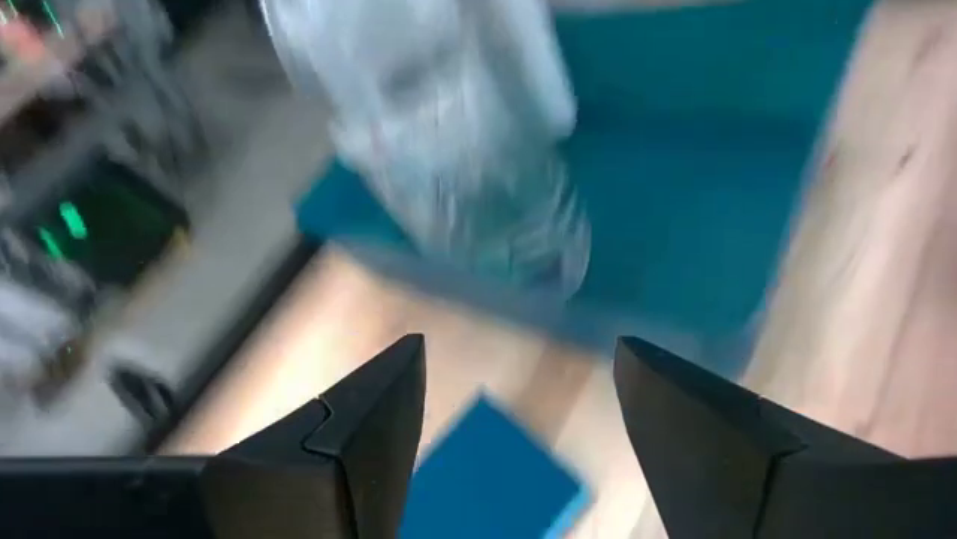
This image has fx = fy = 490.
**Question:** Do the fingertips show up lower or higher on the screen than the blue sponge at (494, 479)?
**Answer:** higher

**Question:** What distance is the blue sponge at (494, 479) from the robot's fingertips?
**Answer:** ~123 mm

